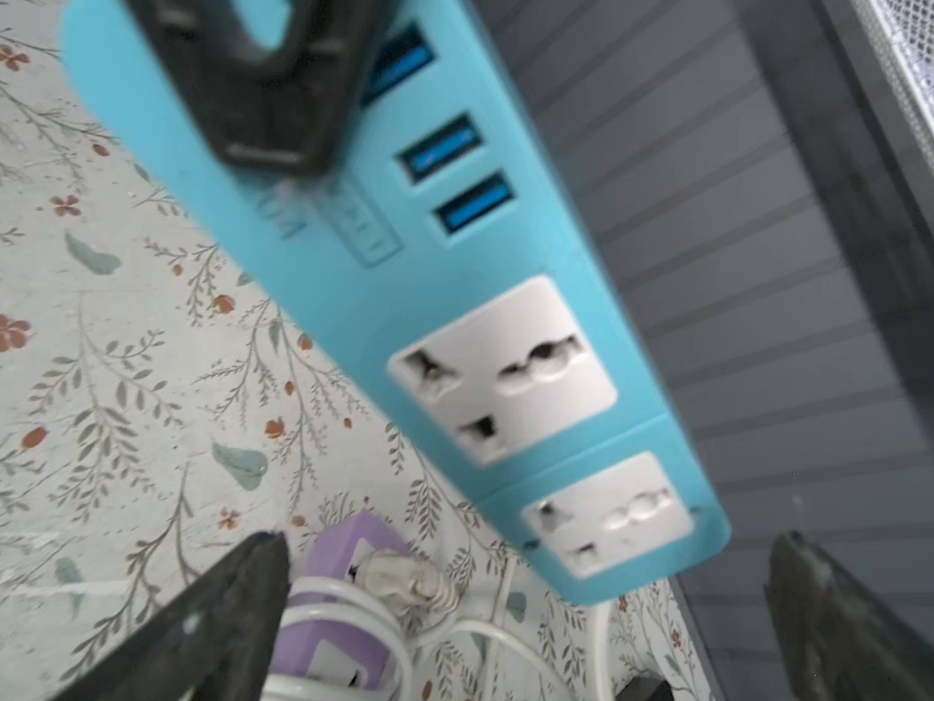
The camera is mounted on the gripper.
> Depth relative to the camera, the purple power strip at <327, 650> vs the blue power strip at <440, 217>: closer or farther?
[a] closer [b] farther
b
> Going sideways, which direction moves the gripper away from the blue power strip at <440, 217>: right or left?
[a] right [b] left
a
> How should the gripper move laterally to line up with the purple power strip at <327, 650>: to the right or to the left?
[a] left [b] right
a
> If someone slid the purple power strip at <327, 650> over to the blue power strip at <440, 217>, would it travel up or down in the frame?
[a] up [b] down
a
